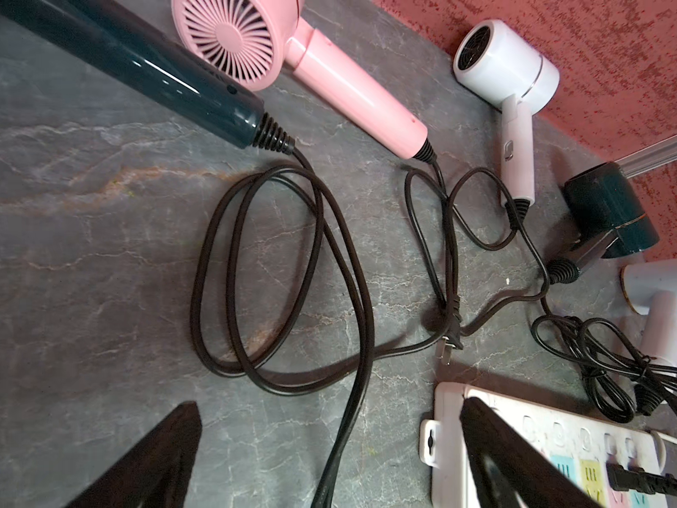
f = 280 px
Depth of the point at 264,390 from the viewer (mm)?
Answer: The point at 264,390 has a depth from the camera of 160 millimeters.
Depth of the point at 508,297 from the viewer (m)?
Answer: The distance from the camera to the point at 508,297 is 0.30 meters.
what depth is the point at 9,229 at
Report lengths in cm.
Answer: The camera is separated from the point at 9,229 by 13 centimeters.
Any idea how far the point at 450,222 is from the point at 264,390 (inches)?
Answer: Going straight from the point at 450,222 to the point at 264,390 covers 8 inches.
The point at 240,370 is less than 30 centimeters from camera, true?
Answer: yep
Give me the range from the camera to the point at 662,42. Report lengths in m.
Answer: The point at 662,42 has a depth from the camera of 0.39 meters.
